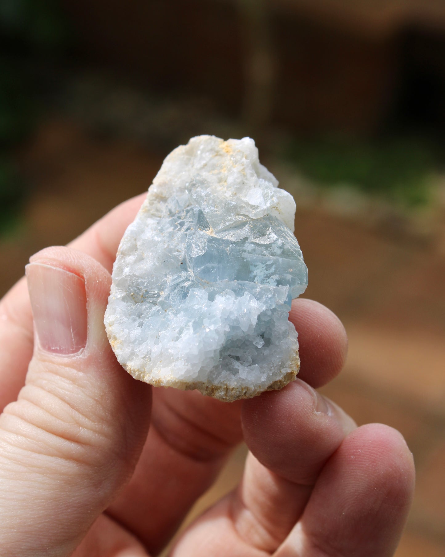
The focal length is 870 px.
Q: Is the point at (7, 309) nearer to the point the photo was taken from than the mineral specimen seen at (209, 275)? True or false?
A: False
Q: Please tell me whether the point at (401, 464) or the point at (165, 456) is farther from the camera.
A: The point at (165, 456)
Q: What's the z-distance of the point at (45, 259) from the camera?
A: 6.1 inches
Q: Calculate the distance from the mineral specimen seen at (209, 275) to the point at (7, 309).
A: 2.3 inches
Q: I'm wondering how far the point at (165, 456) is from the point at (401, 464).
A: 2.3 inches
